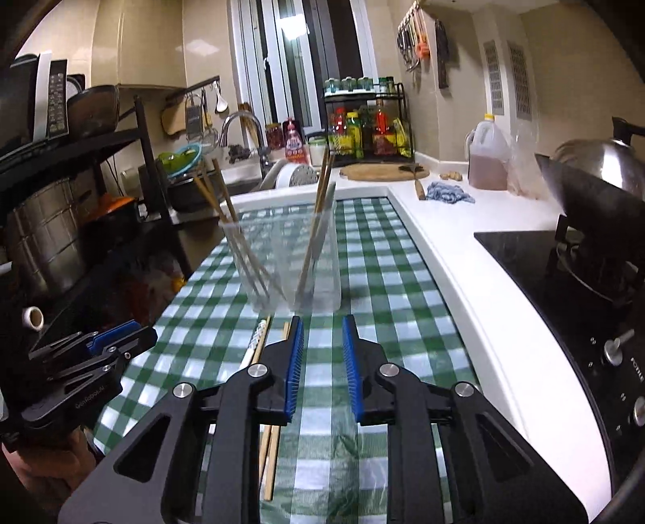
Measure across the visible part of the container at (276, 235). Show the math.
True size ≈ 14.4 cm
Edge pixels: (235, 264), (338, 257)
Size in the image = √((338 − 235)² + (264 − 257)²) = 103 px
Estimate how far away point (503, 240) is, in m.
0.349
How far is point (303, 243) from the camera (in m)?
0.306
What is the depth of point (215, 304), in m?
0.400
